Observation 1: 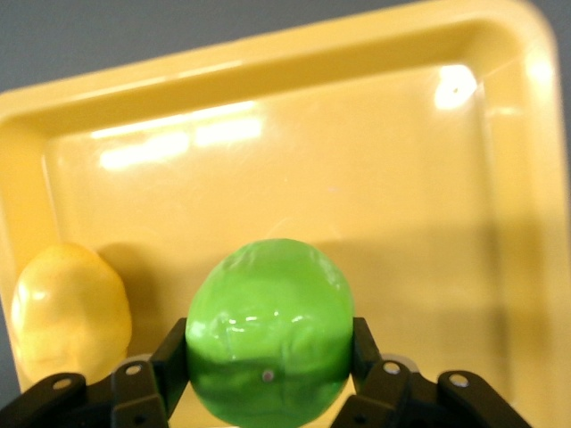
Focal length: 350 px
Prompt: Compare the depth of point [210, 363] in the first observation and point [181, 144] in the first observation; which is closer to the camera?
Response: Should be point [210, 363] in the first observation.

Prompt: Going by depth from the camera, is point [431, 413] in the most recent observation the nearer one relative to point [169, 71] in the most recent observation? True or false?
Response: true

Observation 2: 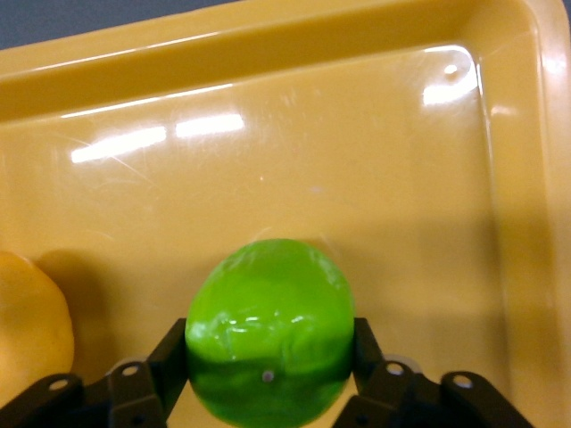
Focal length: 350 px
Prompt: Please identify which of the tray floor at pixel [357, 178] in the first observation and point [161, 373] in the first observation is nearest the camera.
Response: Point [161, 373] in the first observation, it seems.

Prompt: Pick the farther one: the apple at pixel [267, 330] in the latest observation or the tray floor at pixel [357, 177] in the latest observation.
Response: The tray floor, I'd say.

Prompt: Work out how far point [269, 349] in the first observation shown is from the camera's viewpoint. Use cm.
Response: Maybe 12.3 centimeters.

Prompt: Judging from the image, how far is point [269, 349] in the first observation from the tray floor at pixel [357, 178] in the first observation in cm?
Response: Roughly 12.2 centimeters.

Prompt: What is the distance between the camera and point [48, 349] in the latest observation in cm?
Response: Estimated at 16.4 centimeters.

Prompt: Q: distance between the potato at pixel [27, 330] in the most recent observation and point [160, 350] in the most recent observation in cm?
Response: Approximately 8.2 centimeters.

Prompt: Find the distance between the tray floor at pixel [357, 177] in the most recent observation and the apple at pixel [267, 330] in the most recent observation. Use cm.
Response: I'd say 9.5 centimeters.

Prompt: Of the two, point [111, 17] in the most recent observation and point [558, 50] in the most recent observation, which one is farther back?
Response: Point [111, 17] in the most recent observation, it's more distant.

